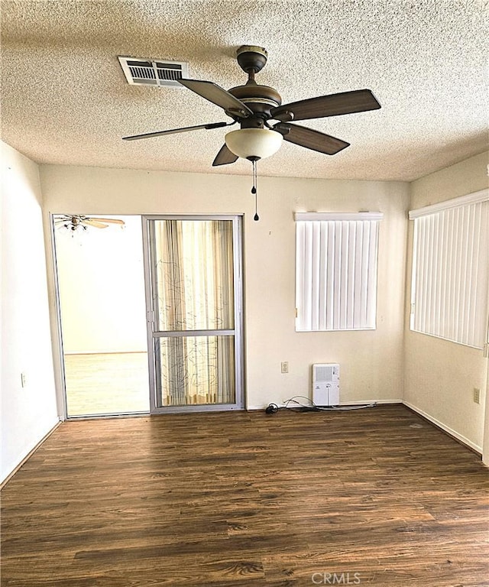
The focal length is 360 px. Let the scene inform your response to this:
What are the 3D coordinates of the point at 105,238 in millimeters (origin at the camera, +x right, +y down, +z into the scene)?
(-2518, -992, 6453)

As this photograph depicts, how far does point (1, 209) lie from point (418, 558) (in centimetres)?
361

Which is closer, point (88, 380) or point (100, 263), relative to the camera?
point (88, 380)

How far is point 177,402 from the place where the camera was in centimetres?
397

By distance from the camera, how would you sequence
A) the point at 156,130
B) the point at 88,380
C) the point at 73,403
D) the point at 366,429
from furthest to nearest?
the point at 88,380, the point at 73,403, the point at 366,429, the point at 156,130

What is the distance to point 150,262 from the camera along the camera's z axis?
3.78 m

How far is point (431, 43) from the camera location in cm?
154

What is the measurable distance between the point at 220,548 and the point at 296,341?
88.6 inches

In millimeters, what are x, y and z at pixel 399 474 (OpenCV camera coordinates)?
(1166, 1362, 2678)

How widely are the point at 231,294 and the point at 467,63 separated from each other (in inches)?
109

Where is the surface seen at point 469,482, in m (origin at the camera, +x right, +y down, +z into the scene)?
(1.63, 1.37, 2.58)

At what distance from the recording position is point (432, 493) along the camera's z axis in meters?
2.46

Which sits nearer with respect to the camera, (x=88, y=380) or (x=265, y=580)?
(x=265, y=580)

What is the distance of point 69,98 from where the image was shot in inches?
81.0

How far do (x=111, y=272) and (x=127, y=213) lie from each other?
3.15m

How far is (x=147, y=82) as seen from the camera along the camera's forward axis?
72.1 inches

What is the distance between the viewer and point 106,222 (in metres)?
5.94

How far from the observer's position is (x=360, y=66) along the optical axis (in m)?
1.72

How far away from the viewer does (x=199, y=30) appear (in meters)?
1.46

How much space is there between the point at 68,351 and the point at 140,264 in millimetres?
2045

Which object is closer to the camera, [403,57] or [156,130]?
[403,57]

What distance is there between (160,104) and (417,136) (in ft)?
5.99

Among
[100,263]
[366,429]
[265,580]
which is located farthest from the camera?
[100,263]
